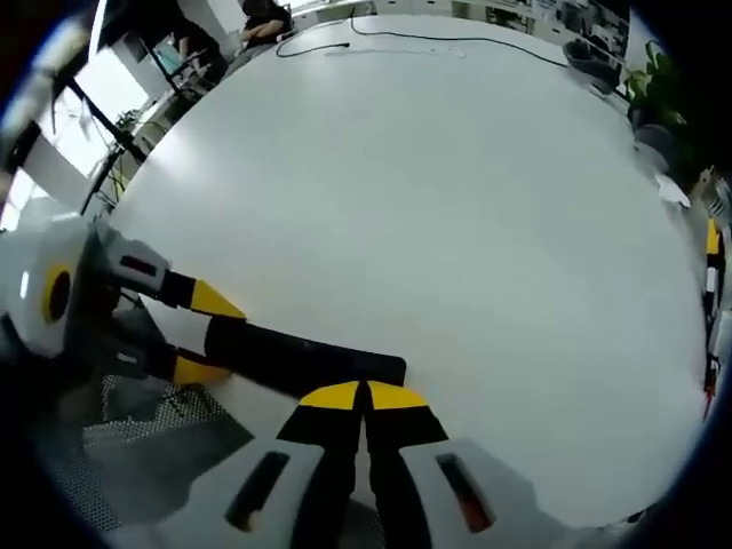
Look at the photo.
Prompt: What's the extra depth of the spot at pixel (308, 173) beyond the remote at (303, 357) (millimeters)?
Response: 68 mm

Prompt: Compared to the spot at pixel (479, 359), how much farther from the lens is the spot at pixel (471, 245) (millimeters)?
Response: 25 mm

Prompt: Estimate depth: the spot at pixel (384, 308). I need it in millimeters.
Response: 152 mm

